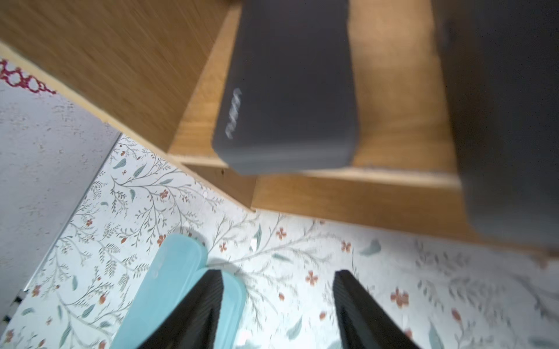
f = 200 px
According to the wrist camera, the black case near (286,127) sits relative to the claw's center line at 6.5 centimeters up.
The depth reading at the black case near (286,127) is 9.0 centimeters.
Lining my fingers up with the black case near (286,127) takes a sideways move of 0.4 centimeters right.
